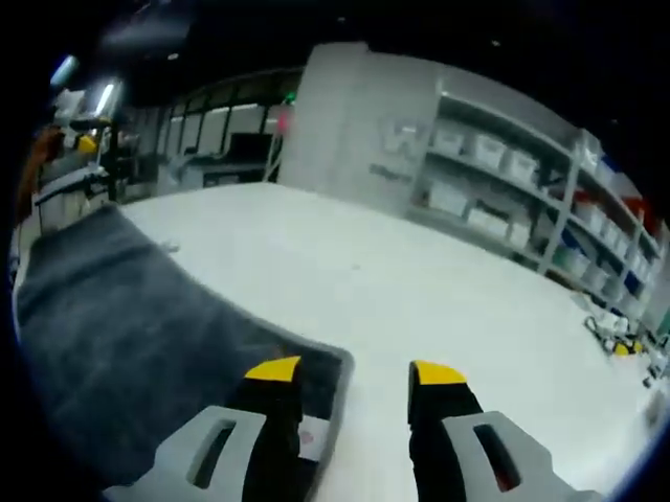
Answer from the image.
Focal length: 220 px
Input: What is the depth value of pixel (x=266, y=123)?
Output: about 3.06 m
Input: Depth comparison between pixel (x=292, y=170) and pixel (x=452, y=348): which is farther?
Output: pixel (x=292, y=170)
Input: Depth reading at pixel (x=334, y=166)?
Output: about 2.46 m
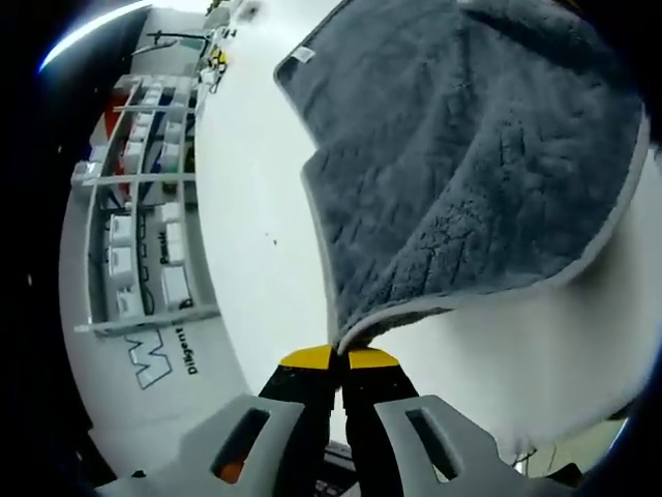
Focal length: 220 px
Input: What is the depth value of the white table at pixel (x=248, y=186)?
Output: about 0.49 m
Input: Depth comparison between pixel (x=193, y=375) and pixel (x=151, y=221): which is farther?
Output: pixel (x=151, y=221)
Input: Depth reading at pixel (x=266, y=109)?
Output: about 0.42 m
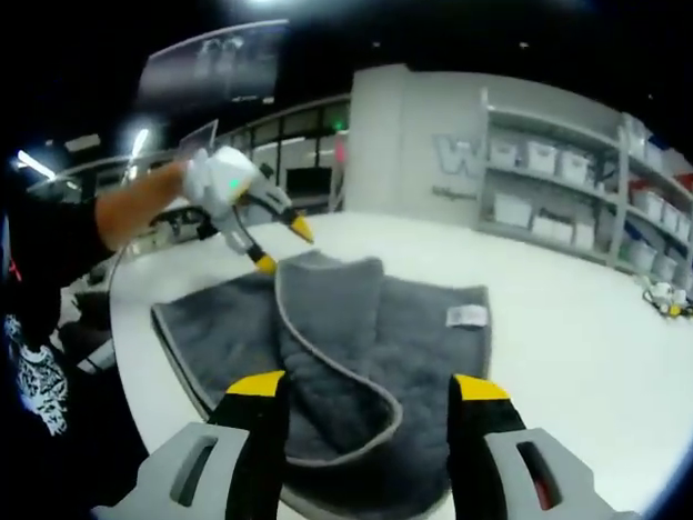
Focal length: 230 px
Input: What is the depth value of the white label at pixel (x=466, y=316)?
Output: about 0.25 m
Input: Depth comparison between pixel (x=499, y=200) and the dark grey towel at pixel (x=435, y=349): which is farther?
Output: pixel (x=499, y=200)
Input: Depth reading at pixel (x=485, y=136)?
Output: about 1.57 m
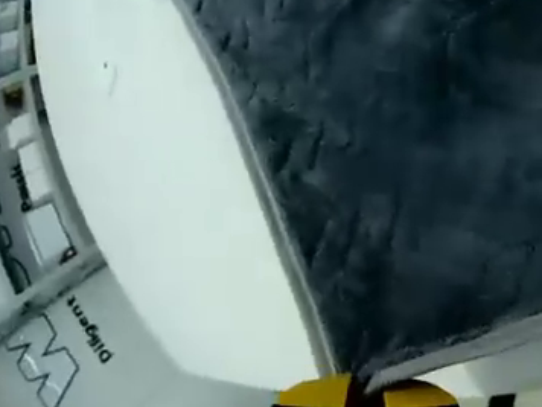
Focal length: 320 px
Input: What is the depth value of pixel (x=431, y=32)?
Output: about 0.12 m
Input: Depth comparison between pixel (x=93, y=348) and the white bench at pixel (x=156, y=233): which is farther?
Output: pixel (x=93, y=348)
Input: Depth reading at the dark grey fluffy terry towel at pixel (x=475, y=112)?
Output: about 0.12 m
